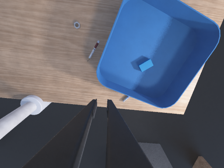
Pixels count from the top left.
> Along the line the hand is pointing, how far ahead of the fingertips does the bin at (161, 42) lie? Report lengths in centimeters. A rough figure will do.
About 29 cm, forward only.
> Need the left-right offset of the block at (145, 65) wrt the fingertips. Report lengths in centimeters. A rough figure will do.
Approximately 14 cm to the right.
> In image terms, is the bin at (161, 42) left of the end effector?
no
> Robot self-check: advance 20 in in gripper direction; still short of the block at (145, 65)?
no
